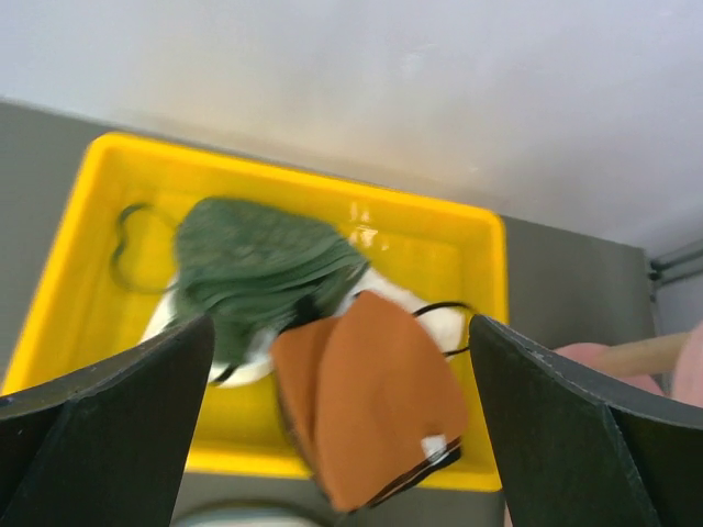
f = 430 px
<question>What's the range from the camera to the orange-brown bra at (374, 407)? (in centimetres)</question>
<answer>The orange-brown bra at (374, 407) is at a depth of 29.0 centimetres.</answer>
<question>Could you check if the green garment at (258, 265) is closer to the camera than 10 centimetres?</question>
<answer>No</answer>
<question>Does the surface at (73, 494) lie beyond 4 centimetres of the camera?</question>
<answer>Yes</answer>
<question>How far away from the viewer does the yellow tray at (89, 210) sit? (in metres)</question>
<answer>The distance from the camera to the yellow tray at (89, 210) is 0.345 metres.</answer>
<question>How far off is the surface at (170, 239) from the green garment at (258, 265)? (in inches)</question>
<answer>The green garment at (258, 265) and the surface at (170, 239) are 4.7 inches apart.</answer>
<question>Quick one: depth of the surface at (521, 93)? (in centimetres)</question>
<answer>The surface at (521, 93) lies at roughly 32.3 centimetres from the camera.</answer>
